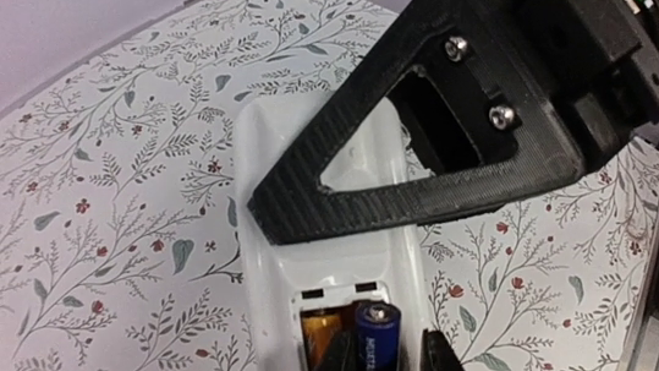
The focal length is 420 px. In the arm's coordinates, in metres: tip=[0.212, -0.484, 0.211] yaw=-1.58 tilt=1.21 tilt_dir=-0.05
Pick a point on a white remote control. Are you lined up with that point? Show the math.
White remote control: pixel (275, 265)
Spot straight below the gripper: (389, 350)
Gap right in the image ≈ -0.029 m
Gap up in the image ≈ 0.018 m
Image right, in the arm's axes = (cos(yaw), sin(yaw)) = (cos(-1.58), sin(-1.58)) = (-0.009, -1.000)
Image up, in the arm's axes = (-sin(yaw), cos(yaw)) = (1.000, -0.009)
Move = gap right × image right + gap up × image up = -0.029 × (-0.009, -1.000) + 0.018 × (1.000, -0.009) = (0.018, 0.029) m
Goal = tip + move = (0.212, -0.484) + (0.018, 0.029) = (0.230, -0.455) m
Length of the move = √(0.018² + 0.029²) = 0.034 m
Lined up (within 0.02 m)? 0.034 ≥ 0.02, so no
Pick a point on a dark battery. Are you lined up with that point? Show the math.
Dark battery: pixel (375, 338)
Spot straight below the gripper: (389, 350)
Gap right in the image ≈ -0.004 m
Gap up in the image ≈ 0.000 m
Image right, in the arm's axes = (cos(yaw), sin(yaw)) = (cos(-1.58), sin(-1.58)) = (-0.009, -1.000)
Image up, in the arm's axes = (-sin(yaw), cos(yaw)) = (1.000, -0.009)
Move = gap right × image right + gap up × image up = -0.004 × (-0.009, -1.000) + 0.000 × (1.000, -0.009) = (0.000, 0.004) m
Goal = tip + move = (0.212, -0.484) + (0.000, 0.004) = (0.212, -0.480) m
Length of the move = √(0.000² + 0.004²) = 0.004 m
Lined up (within 0.02 m)? 0.004 < 0.02, so yes
